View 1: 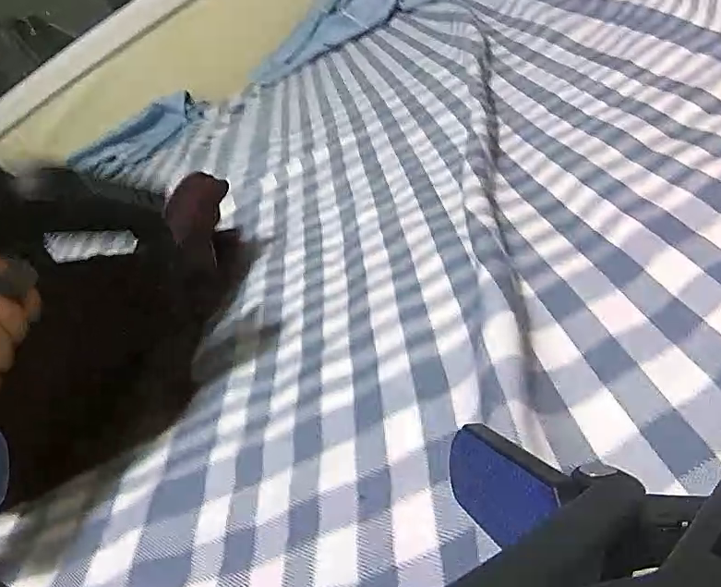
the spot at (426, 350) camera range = 12.3 inches
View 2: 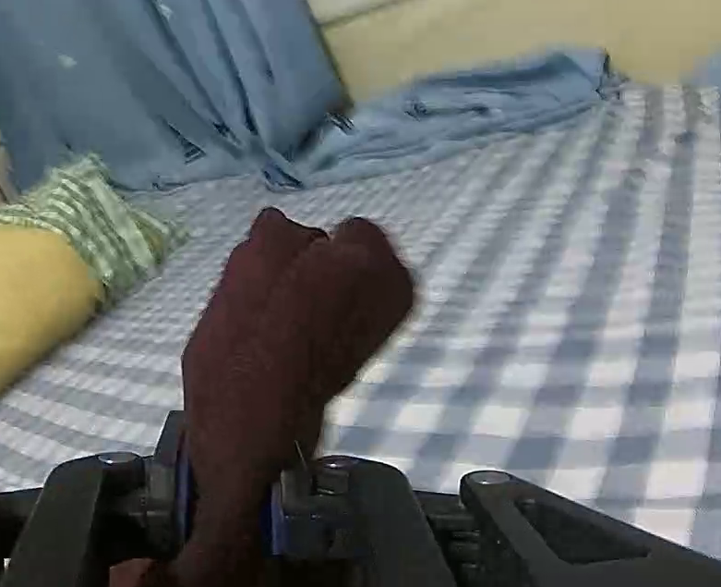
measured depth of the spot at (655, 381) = 16.4 inches
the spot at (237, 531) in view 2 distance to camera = 3.8 inches
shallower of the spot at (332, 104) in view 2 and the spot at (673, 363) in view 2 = the spot at (673, 363) in view 2
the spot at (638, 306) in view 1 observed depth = 10.1 inches
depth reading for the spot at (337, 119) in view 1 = 30.7 inches
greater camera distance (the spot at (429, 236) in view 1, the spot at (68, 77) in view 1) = the spot at (68, 77) in view 1
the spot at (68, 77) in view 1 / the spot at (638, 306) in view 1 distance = 60.4 inches
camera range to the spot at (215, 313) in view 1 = 18.9 inches
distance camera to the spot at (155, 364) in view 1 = 17.5 inches
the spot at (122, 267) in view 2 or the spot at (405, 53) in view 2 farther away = the spot at (405, 53) in view 2
